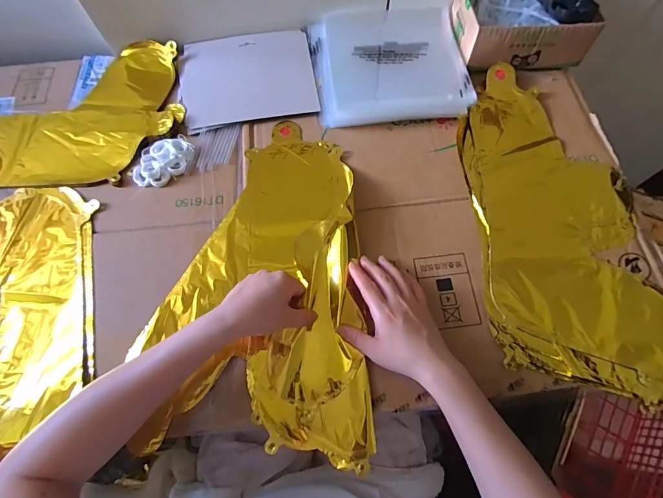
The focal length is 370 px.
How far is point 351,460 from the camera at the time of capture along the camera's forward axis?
393 mm

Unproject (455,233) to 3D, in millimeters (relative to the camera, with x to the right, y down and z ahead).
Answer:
(161, -20, 479)

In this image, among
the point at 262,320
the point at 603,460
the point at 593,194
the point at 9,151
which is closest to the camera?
the point at 262,320

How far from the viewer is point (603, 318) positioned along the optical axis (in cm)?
43.8

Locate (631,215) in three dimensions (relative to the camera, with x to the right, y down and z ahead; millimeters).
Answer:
(395, -44, 487)

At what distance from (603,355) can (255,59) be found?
0.64 meters

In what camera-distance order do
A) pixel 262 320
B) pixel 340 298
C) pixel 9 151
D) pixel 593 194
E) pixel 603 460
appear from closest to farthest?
pixel 262 320 → pixel 340 298 → pixel 593 194 → pixel 9 151 → pixel 603 460

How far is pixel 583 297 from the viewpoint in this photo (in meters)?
0.45

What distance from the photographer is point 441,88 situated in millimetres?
542

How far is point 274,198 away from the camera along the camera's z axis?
501 mm

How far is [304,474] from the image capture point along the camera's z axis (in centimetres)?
51.7

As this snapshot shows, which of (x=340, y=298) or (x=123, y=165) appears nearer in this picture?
(x=340, y=298)

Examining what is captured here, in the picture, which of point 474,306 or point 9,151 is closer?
point 474,306

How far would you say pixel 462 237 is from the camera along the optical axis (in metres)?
0.48

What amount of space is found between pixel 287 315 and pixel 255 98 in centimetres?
35.5

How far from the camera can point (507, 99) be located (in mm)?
557

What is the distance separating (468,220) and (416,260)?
91mm

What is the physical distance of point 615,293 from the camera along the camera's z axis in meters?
0.45

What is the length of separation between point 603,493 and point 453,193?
27.87 inches

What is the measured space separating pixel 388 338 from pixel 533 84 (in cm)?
47.1

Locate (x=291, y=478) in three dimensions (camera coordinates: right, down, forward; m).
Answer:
(-0.056, 0.318, 0.512)

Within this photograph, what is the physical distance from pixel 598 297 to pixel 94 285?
2.036 ft

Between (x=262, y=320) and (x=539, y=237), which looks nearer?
(x=262, y=320)
